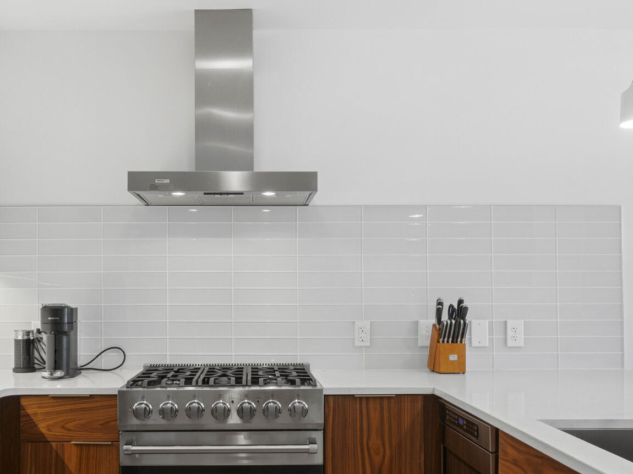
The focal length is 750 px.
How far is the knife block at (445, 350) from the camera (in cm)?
310.0
